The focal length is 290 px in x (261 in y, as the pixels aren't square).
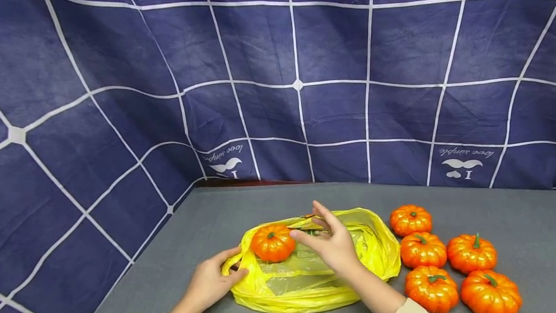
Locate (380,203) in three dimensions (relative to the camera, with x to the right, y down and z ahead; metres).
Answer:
(0.242, 0.123, 0.650)

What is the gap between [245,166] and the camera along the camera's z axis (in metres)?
0.78

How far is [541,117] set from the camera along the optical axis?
53.8 centimetres

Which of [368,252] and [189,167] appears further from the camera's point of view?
[189,167]

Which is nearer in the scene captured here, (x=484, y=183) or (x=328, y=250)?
(x=328, y=250)

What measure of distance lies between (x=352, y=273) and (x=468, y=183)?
1.647ft

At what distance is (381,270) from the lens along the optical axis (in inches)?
18.68

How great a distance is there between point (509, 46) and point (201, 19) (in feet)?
1.89

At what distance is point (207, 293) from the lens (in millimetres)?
440

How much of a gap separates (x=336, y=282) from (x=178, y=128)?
1.508 feet

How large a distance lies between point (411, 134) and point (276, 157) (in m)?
0.34

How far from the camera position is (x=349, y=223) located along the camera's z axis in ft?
1.94

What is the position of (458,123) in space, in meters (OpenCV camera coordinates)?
(0.386, -0.081, 0.586)

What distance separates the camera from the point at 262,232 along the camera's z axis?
555mm

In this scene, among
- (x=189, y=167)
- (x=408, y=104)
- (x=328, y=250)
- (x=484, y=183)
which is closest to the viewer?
(x=328, y=250)

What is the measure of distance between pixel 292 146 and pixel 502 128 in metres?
0.47

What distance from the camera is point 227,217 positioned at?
2.258ft

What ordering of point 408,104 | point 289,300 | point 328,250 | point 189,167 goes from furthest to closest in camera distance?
1. point 189,167
2. point 408,104
3. point 289,300
4. point 328,250

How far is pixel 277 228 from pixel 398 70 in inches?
16.28

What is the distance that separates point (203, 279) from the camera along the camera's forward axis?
0.46m

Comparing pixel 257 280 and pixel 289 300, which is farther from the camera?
pixel 257 280

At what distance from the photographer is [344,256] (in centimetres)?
39.6

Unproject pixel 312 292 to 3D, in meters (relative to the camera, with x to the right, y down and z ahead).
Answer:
(0.054, 0.242, 0.440)
